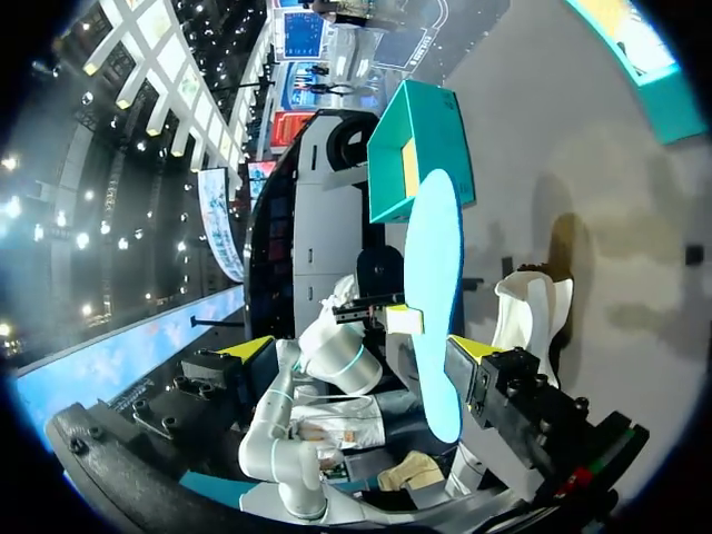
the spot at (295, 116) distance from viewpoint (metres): 6.47
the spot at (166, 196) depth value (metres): 4.62
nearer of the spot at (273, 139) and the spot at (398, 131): spot at (398, 131)
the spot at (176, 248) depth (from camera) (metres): 5.19
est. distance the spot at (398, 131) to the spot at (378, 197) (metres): 0.23
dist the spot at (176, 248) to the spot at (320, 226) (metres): 5.40
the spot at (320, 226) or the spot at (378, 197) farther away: spot at (320, 226)
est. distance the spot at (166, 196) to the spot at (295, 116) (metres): 4.67
